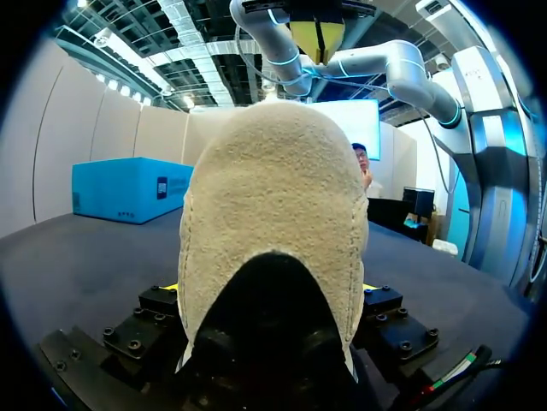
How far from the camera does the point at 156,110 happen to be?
1879 millimetres

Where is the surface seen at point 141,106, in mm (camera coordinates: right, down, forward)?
(-1775, -1395, 1674)

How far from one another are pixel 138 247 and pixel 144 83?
6.671m

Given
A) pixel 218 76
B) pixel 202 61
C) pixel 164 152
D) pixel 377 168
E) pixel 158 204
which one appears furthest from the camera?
pixel 218 76

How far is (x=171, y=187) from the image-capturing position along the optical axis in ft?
1.500

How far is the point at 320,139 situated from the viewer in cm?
6.1

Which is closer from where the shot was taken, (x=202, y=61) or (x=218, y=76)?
(x=202, y=61)

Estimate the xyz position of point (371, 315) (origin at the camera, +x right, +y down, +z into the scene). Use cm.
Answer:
(4.2, 4.5, 5.8)

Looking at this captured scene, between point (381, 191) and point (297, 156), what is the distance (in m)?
1.644

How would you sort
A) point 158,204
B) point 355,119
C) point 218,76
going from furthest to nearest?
1. point 218,76
2. point 355,119
3. point 158,204

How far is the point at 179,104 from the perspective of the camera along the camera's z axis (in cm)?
493.5

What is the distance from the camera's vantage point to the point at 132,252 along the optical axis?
0.620 ft

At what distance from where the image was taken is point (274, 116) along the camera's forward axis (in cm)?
6.1

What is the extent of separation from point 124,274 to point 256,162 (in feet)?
0.623

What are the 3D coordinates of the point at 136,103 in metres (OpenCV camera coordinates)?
(-1.796, -1.403, 1.566)

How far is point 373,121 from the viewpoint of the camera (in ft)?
4.683

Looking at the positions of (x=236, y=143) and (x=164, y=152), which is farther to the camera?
(x=164, y=152)

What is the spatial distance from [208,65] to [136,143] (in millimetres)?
2940

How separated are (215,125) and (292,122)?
271.9 cm

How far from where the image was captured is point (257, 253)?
0.175 feet

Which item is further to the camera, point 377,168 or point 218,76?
point 218,76

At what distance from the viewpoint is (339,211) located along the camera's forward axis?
0.059m

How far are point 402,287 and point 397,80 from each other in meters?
0.460
